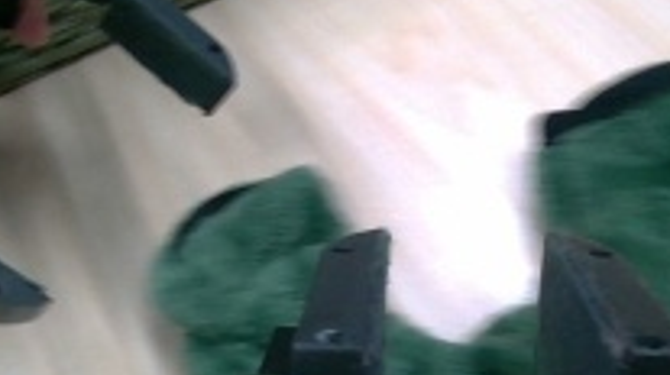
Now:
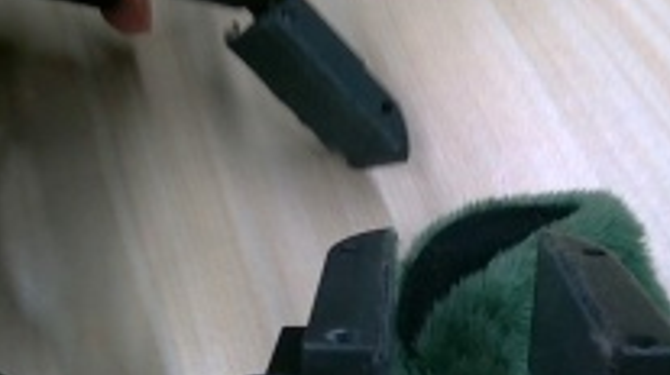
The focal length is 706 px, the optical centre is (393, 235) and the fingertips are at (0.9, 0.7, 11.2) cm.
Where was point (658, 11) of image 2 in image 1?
[358, 58]
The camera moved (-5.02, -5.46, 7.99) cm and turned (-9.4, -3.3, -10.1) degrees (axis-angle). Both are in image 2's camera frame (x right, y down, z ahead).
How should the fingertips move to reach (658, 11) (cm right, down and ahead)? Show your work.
In image 1: (358, 58)
Lens distortion: small
Corrected for the turn = (358, 58) rotated by (9.4, 3.3, 10.1) degrees = (442, -71)
Shift in x = 442 - 658 = -216 px
Pixels from centre = 442 - 393 = 49 px
Depth = (focal length * move right - pixels from centre * move ahead) / shift = (706 * (-5.02) - 49 * 7.99) / (-216) = (-3544.12 - 391.51) / (-216) = -3935.63 / (-216) = 18.2 cm
Right of the camera = (x - centre x) * depth / focal length = (658 - 393) * 18.2 / 706 = 6.8 cm
Down from the camera = (y - centre y) * depth / focal length = (11 - 235) * 18.2 / 706 = -5.8 cm
From the fingertips = (right, down, depth) - fingertips = (6.8, -5.8, 18.2) - (0.9, 0.7, 11.2) = (5.9, -6.5, 7.0) cm
If I closed now, would that point be between the fingertips? no
